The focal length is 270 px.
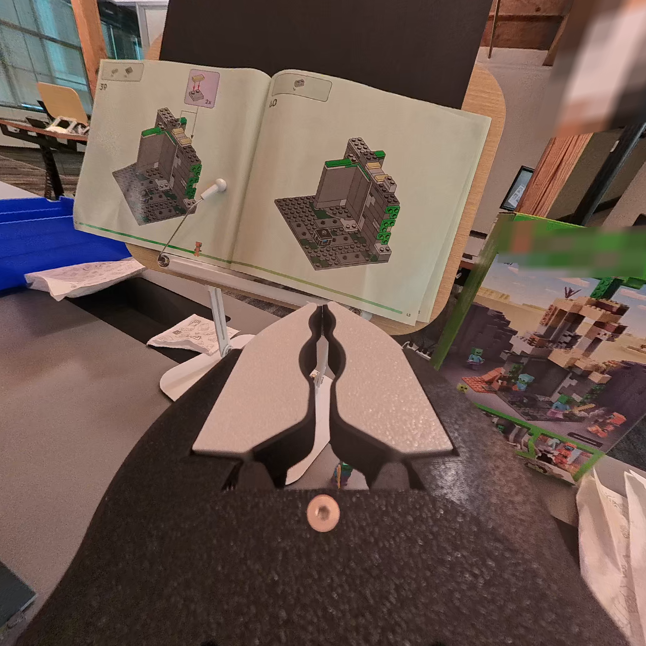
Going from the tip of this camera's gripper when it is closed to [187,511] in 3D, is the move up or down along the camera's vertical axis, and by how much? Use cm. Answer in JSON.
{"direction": "down", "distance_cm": 4.3}

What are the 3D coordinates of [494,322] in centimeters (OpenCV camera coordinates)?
(18.4, -0.1, 29.2)

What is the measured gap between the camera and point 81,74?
15.594ft

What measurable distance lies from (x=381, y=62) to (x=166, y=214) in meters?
0.234

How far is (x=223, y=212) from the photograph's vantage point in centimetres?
25.6

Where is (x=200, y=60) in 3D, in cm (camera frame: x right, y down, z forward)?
(-11.5, -24.5, 25.3)

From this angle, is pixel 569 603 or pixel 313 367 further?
pixel 313 367

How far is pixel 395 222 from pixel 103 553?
23.9 centimetres

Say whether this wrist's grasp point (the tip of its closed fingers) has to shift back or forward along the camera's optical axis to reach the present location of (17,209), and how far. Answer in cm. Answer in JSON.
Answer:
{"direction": "forward", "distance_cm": 42.5}

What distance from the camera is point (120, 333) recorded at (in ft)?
1.371

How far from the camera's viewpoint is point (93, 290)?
1.468 feet

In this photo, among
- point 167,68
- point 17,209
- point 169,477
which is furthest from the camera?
point 17,209

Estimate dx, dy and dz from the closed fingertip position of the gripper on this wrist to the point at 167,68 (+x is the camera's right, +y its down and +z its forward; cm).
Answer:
(-14.8, -23.4, 11.4)

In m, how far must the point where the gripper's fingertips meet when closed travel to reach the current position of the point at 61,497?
0.287

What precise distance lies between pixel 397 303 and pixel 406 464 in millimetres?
183

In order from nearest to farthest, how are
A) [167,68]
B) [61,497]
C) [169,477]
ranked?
[169,477]
[61,497]
[167,68]

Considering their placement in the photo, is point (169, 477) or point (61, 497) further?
point (61, 497)

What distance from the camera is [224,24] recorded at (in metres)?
0.247

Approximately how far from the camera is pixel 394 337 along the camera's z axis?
1.855 metres

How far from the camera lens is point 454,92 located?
22.1cm

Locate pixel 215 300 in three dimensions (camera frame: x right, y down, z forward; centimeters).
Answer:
(-12.8, -2.7, 32.3)

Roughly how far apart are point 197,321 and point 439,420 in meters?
0.469

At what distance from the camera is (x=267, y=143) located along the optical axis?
238 millimetres

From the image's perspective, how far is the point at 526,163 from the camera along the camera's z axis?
499.1cm

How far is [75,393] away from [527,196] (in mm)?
2571

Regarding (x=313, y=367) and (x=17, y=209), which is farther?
(x=17, y=209)

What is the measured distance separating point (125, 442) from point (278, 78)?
0.376 metres
